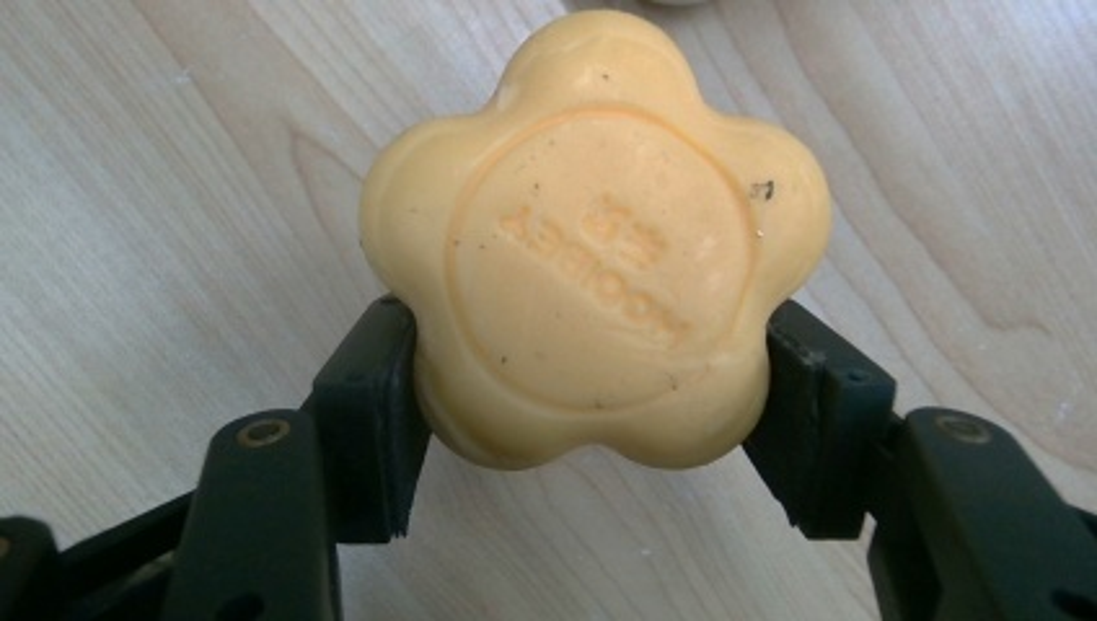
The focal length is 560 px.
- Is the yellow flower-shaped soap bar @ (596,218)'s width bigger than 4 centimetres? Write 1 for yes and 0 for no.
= 1
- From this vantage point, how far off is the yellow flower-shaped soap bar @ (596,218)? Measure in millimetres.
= 68
